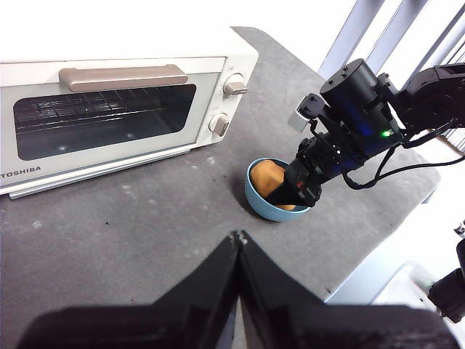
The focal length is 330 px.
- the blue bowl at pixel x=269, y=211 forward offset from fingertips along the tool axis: 35 centimeters
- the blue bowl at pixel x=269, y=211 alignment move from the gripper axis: right 5 centimeters and down 16 centimeters
